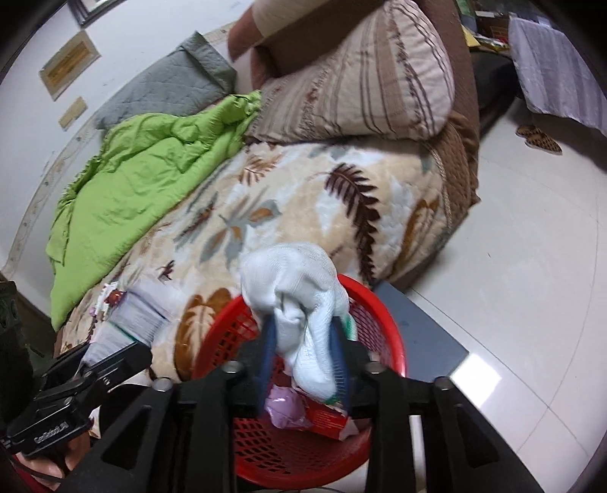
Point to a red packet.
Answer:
(326, 417)

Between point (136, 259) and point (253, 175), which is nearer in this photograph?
point (253, 175)

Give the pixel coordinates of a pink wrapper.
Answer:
(285, 408)

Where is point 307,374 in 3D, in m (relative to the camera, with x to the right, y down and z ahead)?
(0.004, 0.054, 0.103)

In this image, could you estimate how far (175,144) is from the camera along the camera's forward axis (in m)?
0.68

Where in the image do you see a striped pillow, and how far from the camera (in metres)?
(360, 87), 0.288 metres

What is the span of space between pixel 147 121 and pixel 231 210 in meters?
0.69

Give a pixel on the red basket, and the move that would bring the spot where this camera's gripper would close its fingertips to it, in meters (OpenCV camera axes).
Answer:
(395,334), offset (0.071, 0.018, 0.030)

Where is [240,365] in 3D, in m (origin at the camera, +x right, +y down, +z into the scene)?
(-0.022, 0.038, 0.079)

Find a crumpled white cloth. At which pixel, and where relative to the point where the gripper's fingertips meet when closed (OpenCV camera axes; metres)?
[292,273], offset (-0.005, -0.031, -0.013)

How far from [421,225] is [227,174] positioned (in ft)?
1.58

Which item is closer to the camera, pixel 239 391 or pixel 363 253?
pixel 239 391

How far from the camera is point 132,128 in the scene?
62.9 cm

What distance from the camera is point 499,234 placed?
0.56 metres

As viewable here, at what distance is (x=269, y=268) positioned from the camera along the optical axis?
120 mm

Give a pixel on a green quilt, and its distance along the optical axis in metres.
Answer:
(144, 182), 0.677 metres

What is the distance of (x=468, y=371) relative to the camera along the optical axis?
41.2 cm

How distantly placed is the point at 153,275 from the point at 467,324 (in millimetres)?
751

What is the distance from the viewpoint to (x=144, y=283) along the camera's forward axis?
16.39 inches

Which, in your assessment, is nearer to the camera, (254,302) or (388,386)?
(388,386)

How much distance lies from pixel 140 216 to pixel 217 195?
37.1cm

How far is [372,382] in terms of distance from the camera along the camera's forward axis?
0.232ft

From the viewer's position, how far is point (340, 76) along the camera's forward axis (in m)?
0.33
